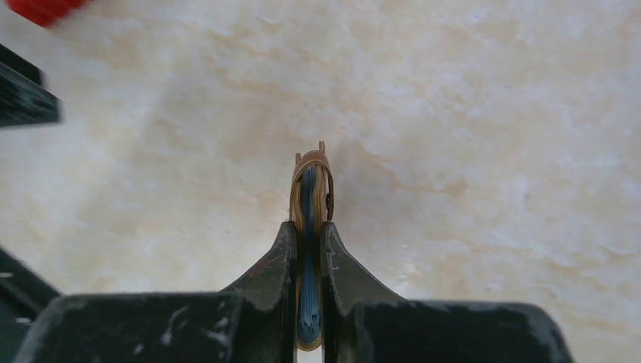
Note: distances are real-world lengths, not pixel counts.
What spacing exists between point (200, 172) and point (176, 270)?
0.294 feet

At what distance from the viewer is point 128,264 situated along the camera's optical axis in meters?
0.292

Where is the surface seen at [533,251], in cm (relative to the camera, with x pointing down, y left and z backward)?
(5.6, -17.6, -26.8)

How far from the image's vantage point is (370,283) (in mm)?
81

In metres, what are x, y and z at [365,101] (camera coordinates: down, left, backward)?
(-0.071, -0.039, -0.283)

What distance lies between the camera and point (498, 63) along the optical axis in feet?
0.908

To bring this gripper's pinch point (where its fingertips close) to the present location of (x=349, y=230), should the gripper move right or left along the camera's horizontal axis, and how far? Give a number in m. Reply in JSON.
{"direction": "right", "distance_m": 0.028}

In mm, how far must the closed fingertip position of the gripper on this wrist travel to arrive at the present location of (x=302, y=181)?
22

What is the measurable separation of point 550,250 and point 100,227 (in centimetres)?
39.2

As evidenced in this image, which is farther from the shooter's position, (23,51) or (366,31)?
(23,51)

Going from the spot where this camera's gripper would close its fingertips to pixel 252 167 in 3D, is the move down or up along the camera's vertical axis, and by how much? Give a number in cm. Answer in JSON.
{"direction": "up", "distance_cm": 3.5}

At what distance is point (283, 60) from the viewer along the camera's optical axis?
0.289m

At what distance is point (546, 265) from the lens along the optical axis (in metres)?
0.267

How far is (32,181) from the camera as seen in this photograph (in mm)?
301

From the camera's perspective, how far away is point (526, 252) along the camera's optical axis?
269 millimetres

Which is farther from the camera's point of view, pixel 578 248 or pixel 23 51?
pixel 23 51

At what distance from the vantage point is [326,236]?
0.400ft

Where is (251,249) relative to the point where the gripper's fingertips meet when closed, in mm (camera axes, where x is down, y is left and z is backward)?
(36, 56, -135)

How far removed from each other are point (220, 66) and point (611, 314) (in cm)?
39.0

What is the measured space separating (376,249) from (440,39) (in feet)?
0.621

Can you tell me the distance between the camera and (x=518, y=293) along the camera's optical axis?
26.8cm

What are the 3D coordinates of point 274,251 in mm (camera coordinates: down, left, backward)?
(22, 15, -106)

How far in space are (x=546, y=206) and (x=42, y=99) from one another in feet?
1.117

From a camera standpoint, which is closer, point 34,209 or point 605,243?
point 605,243

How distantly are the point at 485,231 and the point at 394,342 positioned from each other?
0.275 m
